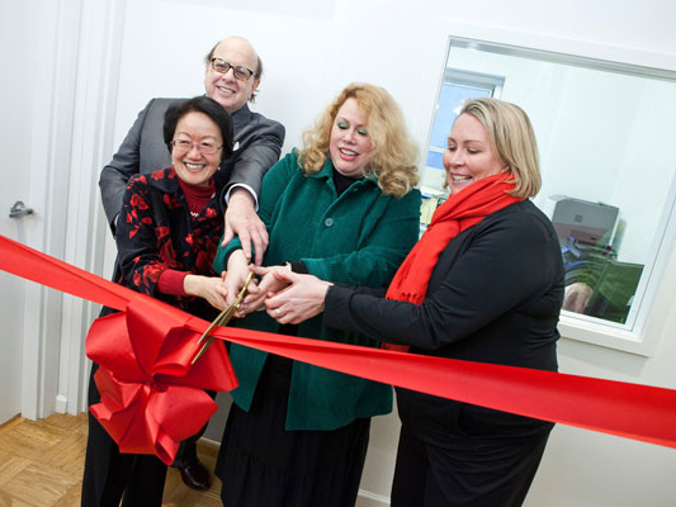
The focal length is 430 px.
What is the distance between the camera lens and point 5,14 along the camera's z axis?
75.6 inches

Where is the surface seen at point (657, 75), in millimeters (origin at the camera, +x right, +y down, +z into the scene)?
(1376, -768, 1866)

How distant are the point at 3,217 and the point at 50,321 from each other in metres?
0.61

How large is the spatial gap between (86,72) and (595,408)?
253 centimetres

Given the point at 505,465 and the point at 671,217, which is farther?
the point at 671,217

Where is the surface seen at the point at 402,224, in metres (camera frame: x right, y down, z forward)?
(0.21, -0.09, 1.43)

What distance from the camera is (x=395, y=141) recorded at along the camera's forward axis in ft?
4.64

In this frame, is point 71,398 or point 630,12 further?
point 71,398

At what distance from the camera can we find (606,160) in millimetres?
2069

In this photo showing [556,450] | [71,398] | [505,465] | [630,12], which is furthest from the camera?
[71,398]

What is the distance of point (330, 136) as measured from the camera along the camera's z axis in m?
1.47

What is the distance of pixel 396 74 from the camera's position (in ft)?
6.10

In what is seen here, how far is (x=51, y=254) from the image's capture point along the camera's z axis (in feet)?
7.38

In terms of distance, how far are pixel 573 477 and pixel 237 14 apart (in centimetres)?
277

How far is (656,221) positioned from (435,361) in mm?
1580

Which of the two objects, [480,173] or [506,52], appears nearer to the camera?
[480,173]

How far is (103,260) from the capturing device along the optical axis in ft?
7.89

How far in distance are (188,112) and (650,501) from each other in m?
2.67

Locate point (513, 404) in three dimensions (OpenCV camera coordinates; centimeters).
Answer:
(42, 37, 105)

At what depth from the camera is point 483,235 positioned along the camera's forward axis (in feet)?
3.78

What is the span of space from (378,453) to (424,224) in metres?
1.20

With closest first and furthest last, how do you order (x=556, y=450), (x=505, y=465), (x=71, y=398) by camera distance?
1. (x=505, y=465)
2. (x=556, y=450)
3. (x=71, y=398)

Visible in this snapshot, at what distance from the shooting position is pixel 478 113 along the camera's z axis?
127cm
